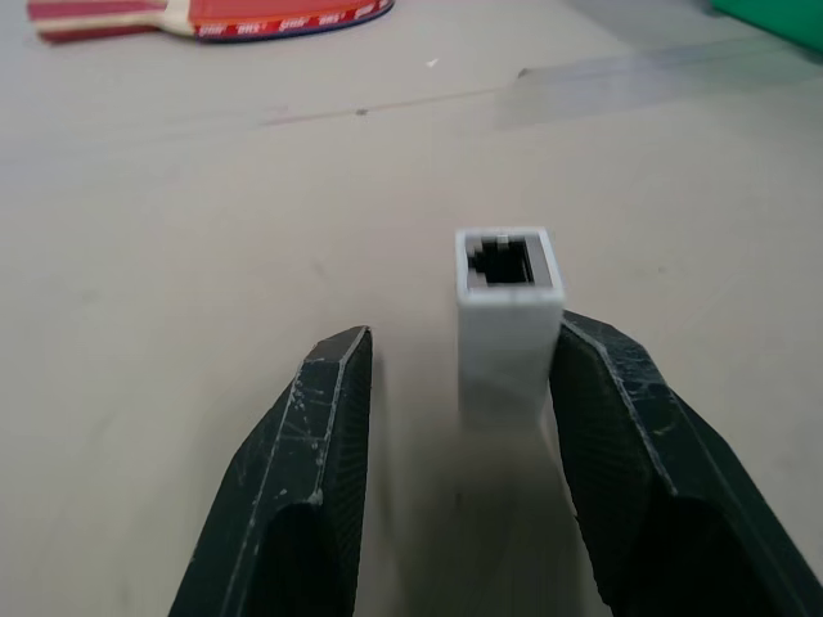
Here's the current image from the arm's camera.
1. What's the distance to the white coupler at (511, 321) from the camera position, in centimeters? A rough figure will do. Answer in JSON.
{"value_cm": 8}
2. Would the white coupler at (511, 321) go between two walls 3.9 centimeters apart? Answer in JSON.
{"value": true}
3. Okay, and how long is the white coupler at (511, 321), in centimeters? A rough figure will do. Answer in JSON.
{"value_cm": 4}
